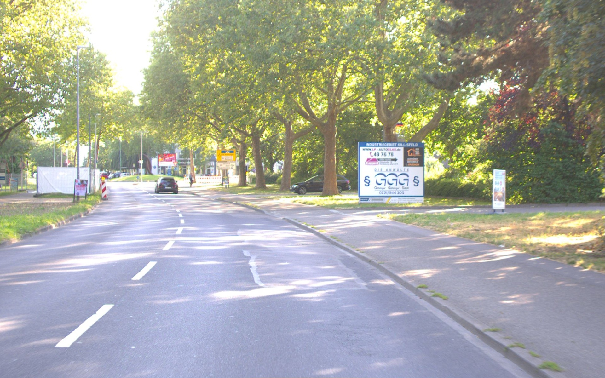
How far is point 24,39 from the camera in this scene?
61.1 m

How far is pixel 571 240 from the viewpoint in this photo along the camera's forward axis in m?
24.2

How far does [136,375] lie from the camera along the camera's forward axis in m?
8.15

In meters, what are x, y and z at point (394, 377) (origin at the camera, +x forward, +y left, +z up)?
(8.29, -0.72, -1.47)

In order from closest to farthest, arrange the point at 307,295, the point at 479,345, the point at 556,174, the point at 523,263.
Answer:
1. the point at 479,345
2. the point at 307,295
3. the point at 523,263
4. the point at 556,174

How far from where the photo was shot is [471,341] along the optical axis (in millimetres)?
10414

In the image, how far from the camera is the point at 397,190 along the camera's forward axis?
1958 inches

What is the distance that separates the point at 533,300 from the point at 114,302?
16.5 feet

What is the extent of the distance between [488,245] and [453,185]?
4442cm

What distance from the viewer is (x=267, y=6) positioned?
47.4 metres

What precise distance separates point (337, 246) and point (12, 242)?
736 centimetres

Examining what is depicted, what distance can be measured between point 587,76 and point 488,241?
201 inches

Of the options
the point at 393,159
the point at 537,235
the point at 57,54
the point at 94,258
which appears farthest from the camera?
the point at 57,54

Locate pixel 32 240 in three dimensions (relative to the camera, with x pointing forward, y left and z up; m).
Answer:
(26.72, 6.62, -1.36)

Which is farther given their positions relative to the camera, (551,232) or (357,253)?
(551,232)

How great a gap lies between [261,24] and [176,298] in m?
37.5

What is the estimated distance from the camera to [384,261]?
1946cm

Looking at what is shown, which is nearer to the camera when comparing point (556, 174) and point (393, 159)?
point (556, 174)

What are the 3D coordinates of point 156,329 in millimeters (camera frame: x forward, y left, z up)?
(10596, 1410, -1402)

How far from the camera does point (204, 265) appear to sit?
18.3 metres

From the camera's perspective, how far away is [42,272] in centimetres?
1699

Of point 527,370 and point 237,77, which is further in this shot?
point 237,77

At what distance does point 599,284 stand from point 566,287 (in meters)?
0.48
